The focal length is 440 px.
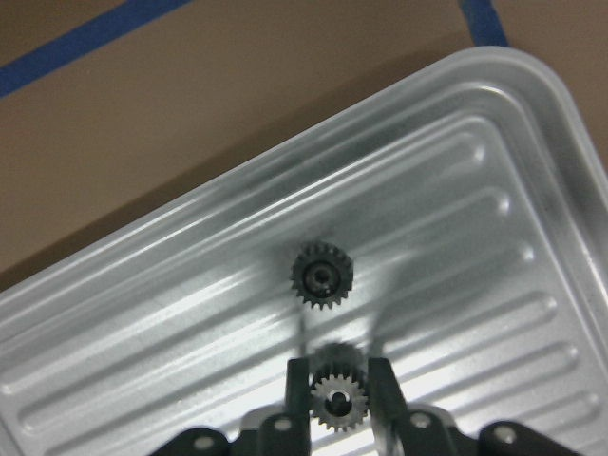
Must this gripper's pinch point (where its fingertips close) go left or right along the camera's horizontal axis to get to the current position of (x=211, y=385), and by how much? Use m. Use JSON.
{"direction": "left", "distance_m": 0.048}

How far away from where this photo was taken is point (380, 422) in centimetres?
13.0

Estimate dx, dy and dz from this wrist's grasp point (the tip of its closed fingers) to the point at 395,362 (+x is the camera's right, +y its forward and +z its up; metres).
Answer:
(0.021, 0.001, 0.009)

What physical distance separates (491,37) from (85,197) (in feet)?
0.506

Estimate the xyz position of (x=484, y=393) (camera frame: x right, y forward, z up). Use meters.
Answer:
(0.065, 0.160, -0.060)

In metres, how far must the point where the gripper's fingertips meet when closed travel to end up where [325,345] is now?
0.015

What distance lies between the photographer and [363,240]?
0.514 ft

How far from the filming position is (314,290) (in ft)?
0.491

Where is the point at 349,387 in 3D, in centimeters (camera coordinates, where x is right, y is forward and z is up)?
(1.5, 15.2, -5.5)

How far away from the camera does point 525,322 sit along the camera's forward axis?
15.5cm

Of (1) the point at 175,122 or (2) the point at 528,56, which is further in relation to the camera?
(1) the point at 175,122

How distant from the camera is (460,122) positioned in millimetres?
149

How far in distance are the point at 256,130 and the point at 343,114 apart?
0.034 metres

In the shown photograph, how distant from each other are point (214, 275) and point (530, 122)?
0.121 metres

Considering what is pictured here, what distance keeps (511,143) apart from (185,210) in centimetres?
11.4

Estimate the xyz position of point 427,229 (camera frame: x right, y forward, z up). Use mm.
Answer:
(43, 154, 0)

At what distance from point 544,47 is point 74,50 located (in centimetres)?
16.3

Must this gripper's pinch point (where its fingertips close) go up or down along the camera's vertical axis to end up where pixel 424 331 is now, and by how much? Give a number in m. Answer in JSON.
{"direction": "up", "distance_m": 0.021}

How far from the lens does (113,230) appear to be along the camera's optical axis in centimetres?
16.6

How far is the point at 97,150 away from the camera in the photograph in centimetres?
16.3

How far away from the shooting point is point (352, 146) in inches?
5.99

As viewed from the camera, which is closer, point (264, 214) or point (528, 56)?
point (528, 56)

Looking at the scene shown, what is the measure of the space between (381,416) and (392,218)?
0.065 meters

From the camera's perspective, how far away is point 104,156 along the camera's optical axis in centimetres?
16.3

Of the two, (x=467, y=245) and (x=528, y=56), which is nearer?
(x=528, y=56)
